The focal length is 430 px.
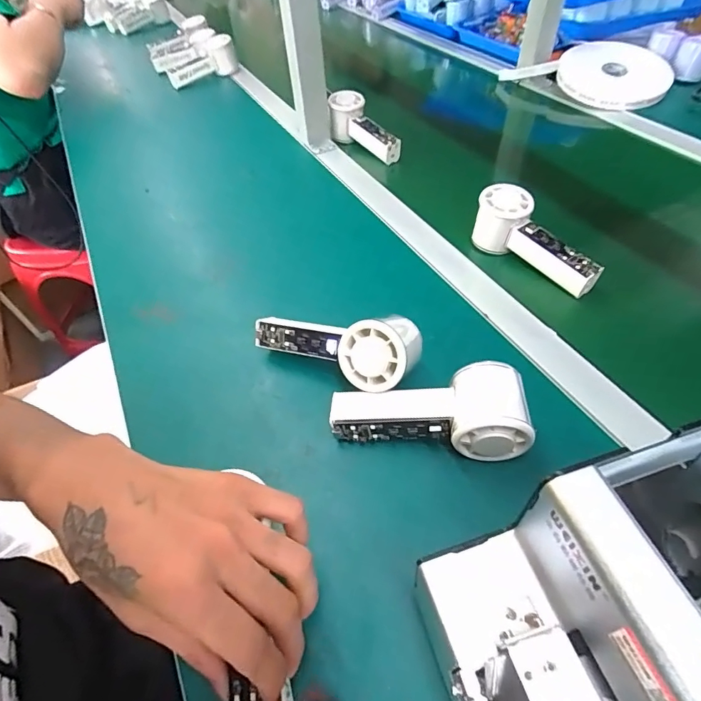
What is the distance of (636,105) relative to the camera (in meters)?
0.724

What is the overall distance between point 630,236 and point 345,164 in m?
0.396

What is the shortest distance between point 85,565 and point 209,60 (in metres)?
1.017

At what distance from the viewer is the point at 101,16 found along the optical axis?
1.342 meters

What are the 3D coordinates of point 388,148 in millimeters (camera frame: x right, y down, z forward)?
(56, -297, 636)

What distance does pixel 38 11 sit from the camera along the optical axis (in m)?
0.761

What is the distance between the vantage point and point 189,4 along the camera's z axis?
1.706 m

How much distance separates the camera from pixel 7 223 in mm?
1040

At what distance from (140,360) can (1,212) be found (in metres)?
0.459

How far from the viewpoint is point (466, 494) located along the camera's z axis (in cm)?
32.5

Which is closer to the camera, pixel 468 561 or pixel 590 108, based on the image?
pixel 468 561

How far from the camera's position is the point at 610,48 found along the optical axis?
0.761m

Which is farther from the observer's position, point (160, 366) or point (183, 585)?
point (160, 366)

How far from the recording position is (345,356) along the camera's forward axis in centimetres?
35.5

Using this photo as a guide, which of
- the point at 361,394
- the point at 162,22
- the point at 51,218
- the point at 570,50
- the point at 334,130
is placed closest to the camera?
the point at 361,394

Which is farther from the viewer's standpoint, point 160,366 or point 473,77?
point 160,366

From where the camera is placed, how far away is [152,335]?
3.728 ft

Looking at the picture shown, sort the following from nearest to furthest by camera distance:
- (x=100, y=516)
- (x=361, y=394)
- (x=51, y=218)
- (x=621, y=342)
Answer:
(x=100, y=516) < (x=361, y=394) < (x=621, y=342) < (x=51, y=218)

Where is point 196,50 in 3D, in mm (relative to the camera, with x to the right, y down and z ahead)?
(-342, -667, 962)

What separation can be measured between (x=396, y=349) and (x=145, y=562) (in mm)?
211

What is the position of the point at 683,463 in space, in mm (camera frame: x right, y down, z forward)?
(157, 53, 203)

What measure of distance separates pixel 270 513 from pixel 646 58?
0.979 metres

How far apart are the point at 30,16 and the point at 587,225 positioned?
95.9 centimetres
